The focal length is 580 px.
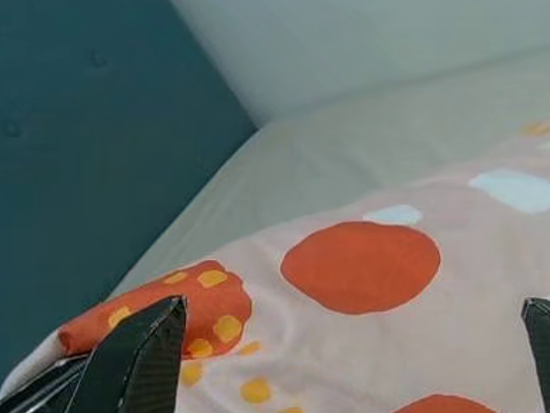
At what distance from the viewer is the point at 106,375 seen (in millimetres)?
82

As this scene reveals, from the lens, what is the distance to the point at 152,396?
89 millimetres

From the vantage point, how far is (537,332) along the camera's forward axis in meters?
0.104

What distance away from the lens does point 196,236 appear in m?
1.090

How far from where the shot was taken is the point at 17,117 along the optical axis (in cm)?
102.1

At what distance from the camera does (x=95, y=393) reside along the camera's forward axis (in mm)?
78

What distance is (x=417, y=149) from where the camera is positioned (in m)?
0.910

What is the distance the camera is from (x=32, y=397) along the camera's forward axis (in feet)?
0.558
